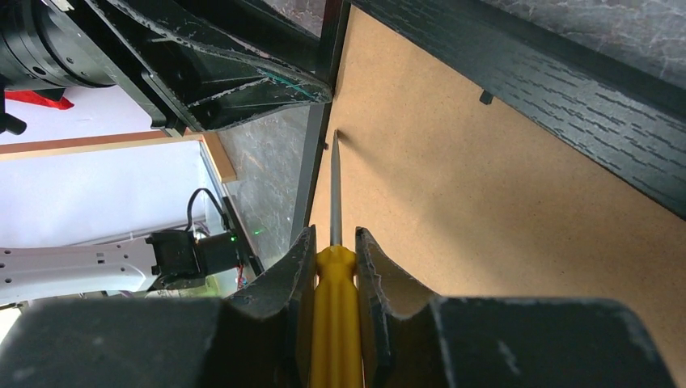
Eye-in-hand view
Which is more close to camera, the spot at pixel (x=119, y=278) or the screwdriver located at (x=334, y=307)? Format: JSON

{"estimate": "screwdriver located at (x=334, y=307)"}

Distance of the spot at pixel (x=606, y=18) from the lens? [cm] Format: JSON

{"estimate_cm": 10.3}

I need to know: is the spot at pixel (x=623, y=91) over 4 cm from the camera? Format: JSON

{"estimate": true}

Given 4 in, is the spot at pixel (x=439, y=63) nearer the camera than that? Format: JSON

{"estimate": false}

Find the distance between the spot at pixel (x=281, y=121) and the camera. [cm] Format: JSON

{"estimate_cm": 34.2}

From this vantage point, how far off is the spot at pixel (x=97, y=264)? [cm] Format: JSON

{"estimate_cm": 43.5}

